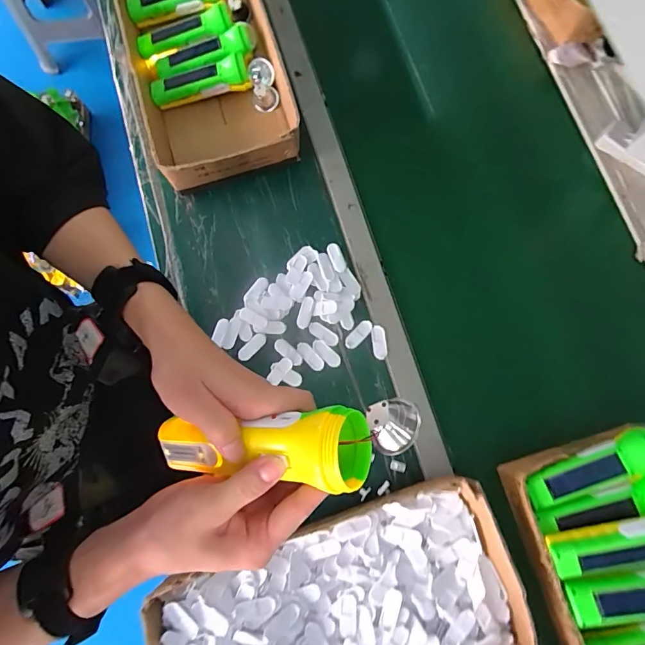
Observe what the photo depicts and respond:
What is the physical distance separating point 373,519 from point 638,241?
0.601m

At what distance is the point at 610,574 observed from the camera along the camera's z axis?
1.555 ft

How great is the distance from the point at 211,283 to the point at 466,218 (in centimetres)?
55.7

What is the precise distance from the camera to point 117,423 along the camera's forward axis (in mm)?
469

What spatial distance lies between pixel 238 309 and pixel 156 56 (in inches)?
18.18

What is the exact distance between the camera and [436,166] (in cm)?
88.5

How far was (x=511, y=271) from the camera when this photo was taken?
33.73 inches

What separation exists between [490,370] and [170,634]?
0.686 m

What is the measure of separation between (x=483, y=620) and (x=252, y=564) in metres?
0.401

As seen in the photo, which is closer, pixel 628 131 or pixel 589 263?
pixel 628 131

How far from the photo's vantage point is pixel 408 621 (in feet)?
1.677

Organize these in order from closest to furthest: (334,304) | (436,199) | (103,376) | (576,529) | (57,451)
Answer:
(103,376) → (57,451) → (576,529) → (334,304) → (436,199)

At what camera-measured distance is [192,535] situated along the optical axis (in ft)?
0.835

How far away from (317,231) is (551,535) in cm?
52.1

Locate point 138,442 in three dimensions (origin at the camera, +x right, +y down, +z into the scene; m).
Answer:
(-0.205, 0.134, 0.464)

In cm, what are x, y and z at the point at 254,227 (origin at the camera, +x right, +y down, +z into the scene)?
(-11.0, -15.4, 67.7)

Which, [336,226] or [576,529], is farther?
[336,226]

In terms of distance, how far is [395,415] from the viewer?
30.3cm

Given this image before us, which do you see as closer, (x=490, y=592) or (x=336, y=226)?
(x=490, y=592)

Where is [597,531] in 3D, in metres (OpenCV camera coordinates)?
(0.317, 0.240, 0.479)

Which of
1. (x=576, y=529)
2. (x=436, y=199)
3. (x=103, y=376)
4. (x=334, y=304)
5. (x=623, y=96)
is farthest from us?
(x=436, y=199)

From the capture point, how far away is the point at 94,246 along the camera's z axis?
0.356 meters

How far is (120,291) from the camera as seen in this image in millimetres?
328
